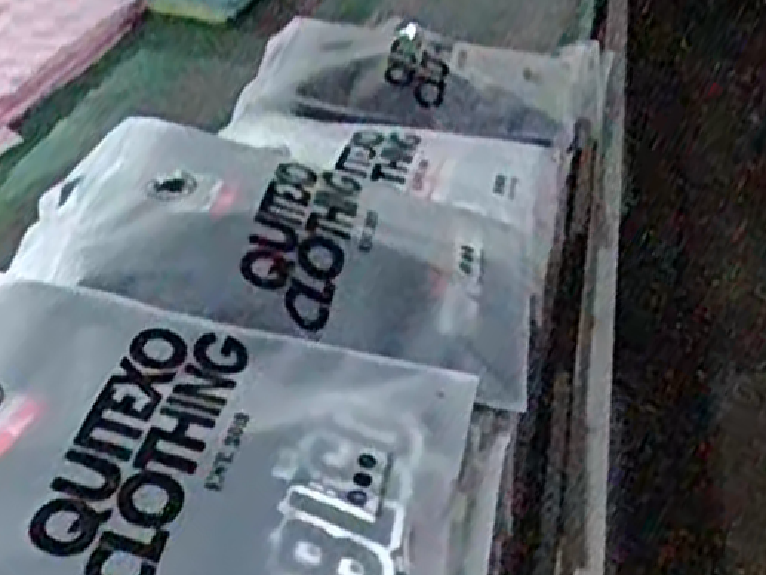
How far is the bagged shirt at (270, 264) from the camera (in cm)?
80.4
